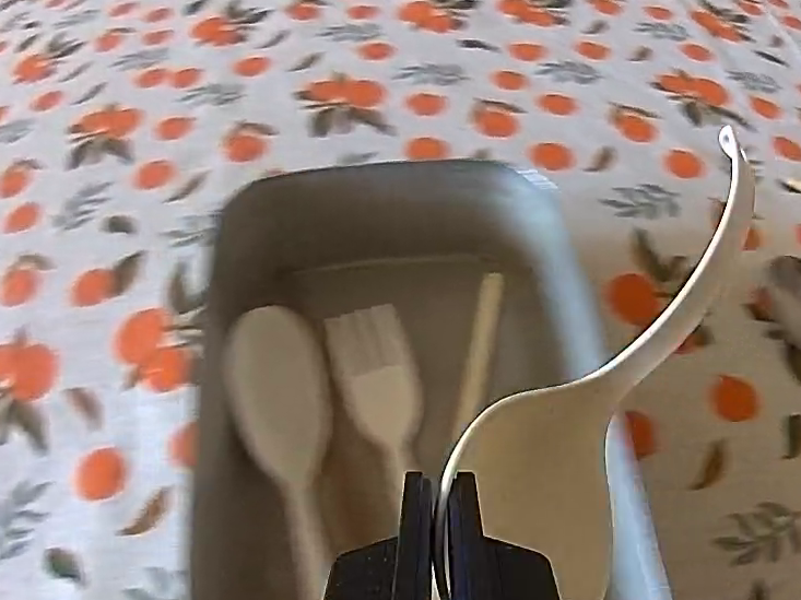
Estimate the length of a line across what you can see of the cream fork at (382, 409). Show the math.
True size ≈ 2.6 cm
Endpoints: (351, 421), (421, 396)
Size in the image = √((421 - 351)² + (421 - 396)²) = 74 px
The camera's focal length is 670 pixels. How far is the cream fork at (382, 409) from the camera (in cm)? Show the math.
Depth = focal length × true size / size in the image = 670 × 2.6 / 74 = 23.5 cm
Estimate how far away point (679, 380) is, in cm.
25.5
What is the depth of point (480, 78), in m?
0.363
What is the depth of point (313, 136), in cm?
33.3
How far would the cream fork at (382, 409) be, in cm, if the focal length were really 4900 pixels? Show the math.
Depth = focal length × true size / size in the image = 4900 × 2.6 / 74 = 172.2 cm
